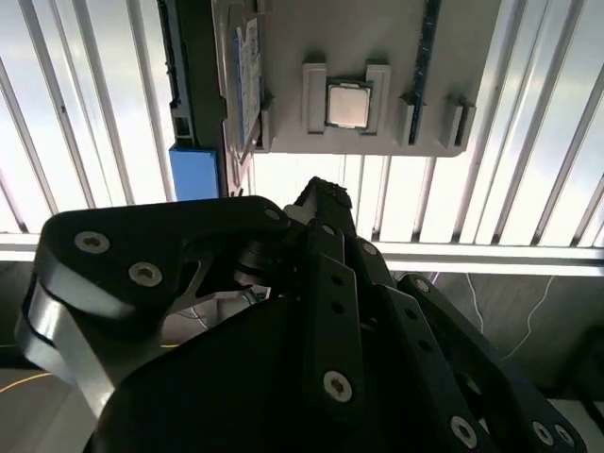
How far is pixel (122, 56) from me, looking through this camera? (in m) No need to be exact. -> I'd estimate 0.29 m.
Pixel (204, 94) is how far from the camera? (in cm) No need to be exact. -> I'd say 15 cm.
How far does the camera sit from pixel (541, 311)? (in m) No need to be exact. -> 1.54 m.
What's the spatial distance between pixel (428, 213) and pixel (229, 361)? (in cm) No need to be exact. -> I get 32 cm.
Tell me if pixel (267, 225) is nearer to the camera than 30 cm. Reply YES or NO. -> YES
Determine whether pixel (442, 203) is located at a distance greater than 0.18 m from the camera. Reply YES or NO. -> YES
